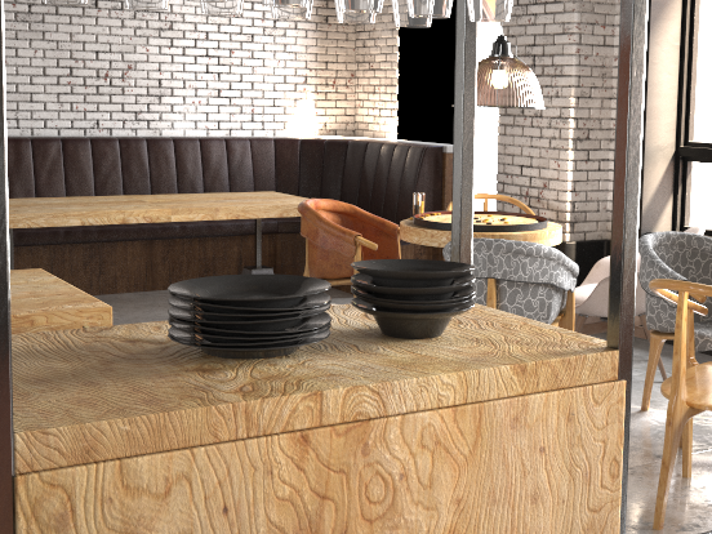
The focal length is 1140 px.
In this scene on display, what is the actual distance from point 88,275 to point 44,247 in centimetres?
38

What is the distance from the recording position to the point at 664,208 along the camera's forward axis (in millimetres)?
7304

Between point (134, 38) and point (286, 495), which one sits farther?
point (134, 38)

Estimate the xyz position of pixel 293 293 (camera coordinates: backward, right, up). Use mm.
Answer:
(-2271, -121, -51)

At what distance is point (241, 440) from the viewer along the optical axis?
6.11ft

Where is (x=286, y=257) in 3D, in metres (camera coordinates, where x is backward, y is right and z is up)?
(-9.39, -0.55, 0.08)

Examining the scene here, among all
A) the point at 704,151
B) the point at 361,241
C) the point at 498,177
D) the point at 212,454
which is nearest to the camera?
the point at 212,454

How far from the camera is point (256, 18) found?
10.1m

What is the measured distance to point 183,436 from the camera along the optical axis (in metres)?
1.82

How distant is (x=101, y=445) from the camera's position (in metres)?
1.75

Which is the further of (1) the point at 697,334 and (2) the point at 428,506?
(1) the point at 697,334

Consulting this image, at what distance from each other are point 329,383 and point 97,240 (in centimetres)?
692

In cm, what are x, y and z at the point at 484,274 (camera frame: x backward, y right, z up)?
(-507, 57, -3)

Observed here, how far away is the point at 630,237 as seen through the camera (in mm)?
2205

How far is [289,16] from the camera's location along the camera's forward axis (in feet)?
7.46

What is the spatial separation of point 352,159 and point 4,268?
8042 mm

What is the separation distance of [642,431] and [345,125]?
233 inches

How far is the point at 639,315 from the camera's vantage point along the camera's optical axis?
6203mm

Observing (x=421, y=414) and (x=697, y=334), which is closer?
(x=421, y=414)

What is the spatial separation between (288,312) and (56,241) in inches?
264

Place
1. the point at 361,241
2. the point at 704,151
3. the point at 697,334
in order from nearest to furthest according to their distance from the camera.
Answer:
the point at 697,334
the point at 361,241
the point at 704,151

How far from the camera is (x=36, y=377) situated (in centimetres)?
201

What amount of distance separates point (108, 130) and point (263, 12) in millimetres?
1714
